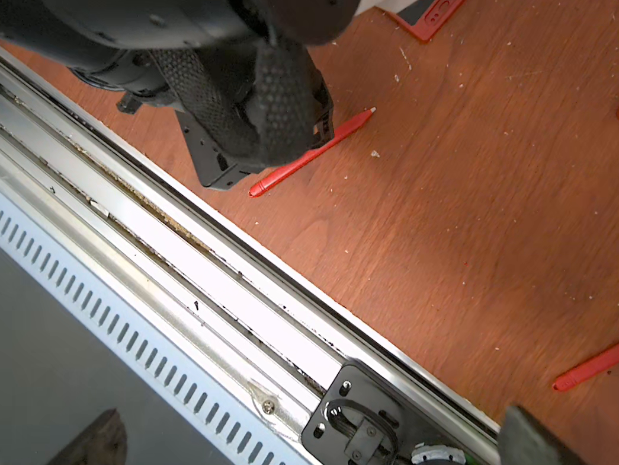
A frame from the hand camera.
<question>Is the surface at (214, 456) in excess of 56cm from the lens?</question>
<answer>No.</answer>
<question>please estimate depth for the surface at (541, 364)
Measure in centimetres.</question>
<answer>The camera is 27.1cm from the surface at (541, 364).</answer>
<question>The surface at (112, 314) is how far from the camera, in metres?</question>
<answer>Roughly 0.340m.</answer>
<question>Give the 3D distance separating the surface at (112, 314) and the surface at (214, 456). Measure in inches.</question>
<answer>Estimated: 5.3in.</answer>
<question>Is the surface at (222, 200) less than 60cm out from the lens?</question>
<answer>Yes.</answer>
